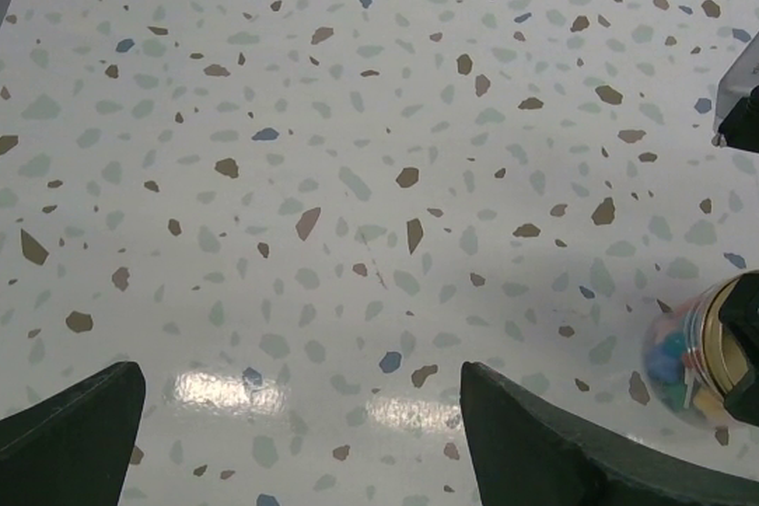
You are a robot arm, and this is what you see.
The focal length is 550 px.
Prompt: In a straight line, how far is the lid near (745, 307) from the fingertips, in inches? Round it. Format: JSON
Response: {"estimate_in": 7}

